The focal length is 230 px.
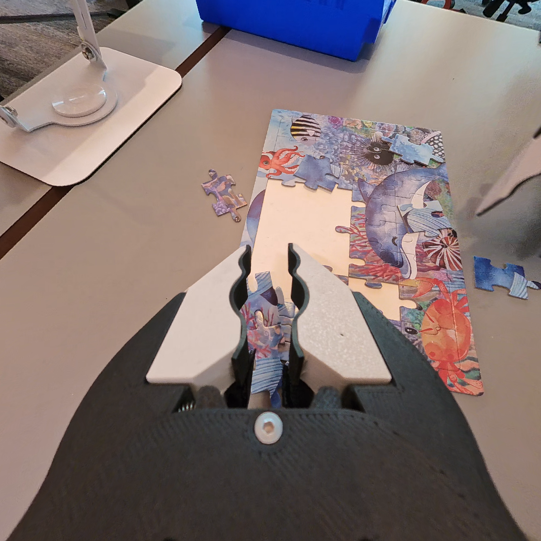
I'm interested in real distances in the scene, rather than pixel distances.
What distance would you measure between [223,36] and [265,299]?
0.427 m

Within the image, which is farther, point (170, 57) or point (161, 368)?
point (170, 57)

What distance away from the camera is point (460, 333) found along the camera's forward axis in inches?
7.70

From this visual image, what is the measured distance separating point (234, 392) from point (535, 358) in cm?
25.1

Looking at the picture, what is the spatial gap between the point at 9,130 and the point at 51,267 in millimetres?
202

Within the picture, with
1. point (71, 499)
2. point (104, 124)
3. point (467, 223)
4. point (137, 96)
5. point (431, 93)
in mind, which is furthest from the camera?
point (431, 93)

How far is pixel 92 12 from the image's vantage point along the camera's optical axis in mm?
1768

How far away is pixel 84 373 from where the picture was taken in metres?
0.178

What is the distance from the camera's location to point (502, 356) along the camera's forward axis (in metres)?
0.190

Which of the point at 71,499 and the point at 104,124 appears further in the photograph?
the point at 104,124

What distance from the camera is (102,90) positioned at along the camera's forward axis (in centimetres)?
28.5

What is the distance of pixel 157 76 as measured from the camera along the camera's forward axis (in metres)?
0.312

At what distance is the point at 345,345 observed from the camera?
7.2 centimetres

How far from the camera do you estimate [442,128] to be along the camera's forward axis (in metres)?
0.290

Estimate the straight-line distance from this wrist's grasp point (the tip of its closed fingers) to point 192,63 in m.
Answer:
0.355

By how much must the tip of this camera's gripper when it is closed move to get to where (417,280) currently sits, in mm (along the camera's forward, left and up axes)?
(61, -138, -25)

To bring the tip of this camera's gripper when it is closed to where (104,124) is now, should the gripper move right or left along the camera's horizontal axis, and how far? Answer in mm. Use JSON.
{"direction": "left", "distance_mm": 200}

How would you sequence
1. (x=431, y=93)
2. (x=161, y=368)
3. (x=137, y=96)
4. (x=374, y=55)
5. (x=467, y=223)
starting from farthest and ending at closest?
(x=374, y=55) → (x=431, y=93) → (x=137, y=96) → (x=467, y=223) → (x=161, y=368)

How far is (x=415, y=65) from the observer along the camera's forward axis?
1.118ft

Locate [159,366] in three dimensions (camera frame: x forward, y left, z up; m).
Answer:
(0.066, 0.032, -0.028)

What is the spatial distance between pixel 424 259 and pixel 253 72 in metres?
0.341

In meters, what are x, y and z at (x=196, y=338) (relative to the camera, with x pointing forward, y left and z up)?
(0.074, 0.024, -0.022)

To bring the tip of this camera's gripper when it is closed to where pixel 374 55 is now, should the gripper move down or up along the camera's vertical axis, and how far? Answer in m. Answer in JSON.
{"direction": "up", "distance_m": 0.313}

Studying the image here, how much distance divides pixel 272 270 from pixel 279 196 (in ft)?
0.285

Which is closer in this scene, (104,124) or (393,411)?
(393,411)

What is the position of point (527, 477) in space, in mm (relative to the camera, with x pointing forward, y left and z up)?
(160, -181, -146)

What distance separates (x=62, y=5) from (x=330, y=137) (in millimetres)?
3034
